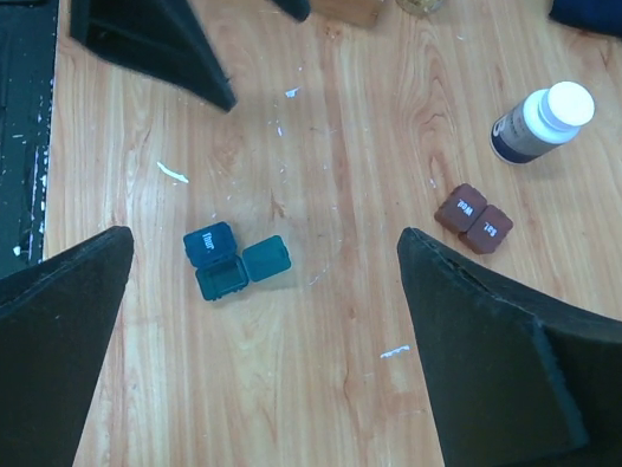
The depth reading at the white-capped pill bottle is fifteen inches.
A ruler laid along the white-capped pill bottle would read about four inches.
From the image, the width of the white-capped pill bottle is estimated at two inches.
